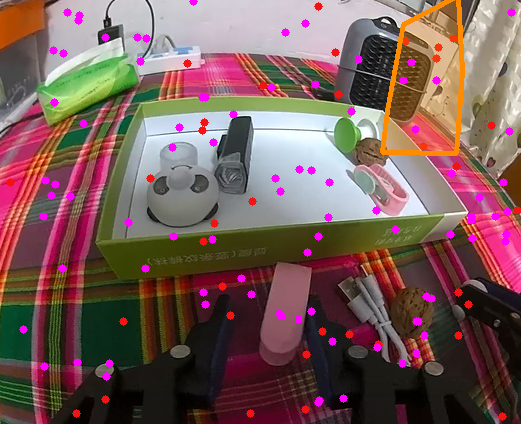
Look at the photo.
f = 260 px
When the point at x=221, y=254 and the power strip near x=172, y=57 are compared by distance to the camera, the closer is the point at x=221, y=254.
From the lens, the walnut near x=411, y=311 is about 11 centimetres away.
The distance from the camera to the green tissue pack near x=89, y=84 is 24 centimetres.
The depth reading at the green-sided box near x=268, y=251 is 13 centimetres.
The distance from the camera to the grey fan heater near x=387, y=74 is 25 centimetres.
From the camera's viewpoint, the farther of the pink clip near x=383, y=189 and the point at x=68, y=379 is the pink clip near x=383, y=189.
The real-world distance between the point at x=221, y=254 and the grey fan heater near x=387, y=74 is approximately 28 centimetres.
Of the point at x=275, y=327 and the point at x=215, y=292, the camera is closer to the point at x=275, y=327.
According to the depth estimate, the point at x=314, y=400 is 10 centimetres from the camera.
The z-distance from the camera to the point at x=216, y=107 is 21 centimetres.
